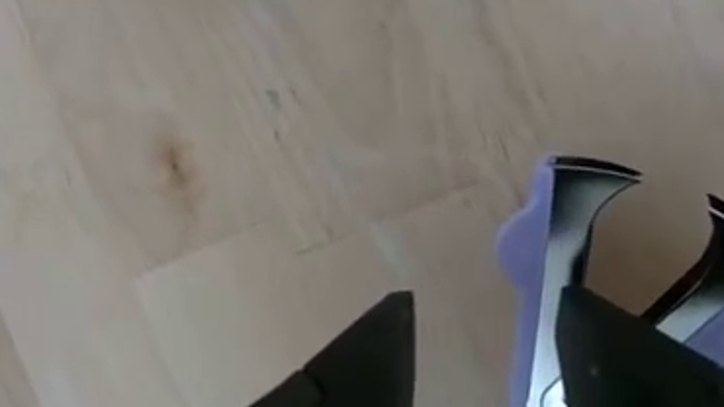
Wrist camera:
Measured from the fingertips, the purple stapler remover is 4.2 cm away.
